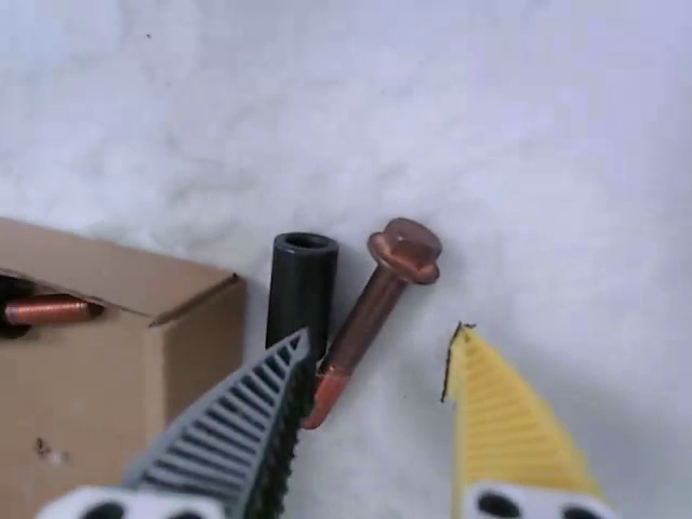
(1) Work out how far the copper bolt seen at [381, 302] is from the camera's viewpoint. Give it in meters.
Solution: The camera is 0.149 m from the copper bolt seen at [381, 302].
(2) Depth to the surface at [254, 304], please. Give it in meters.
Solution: Its depth is about 0.165 m.
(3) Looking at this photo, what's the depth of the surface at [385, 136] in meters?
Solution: About 0.141 m from the camera.
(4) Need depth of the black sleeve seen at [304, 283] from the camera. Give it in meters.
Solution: The black sleeve seen at [304, 283] sits about 0.147 m away.
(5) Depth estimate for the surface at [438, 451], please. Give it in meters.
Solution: Around 0.167 m.
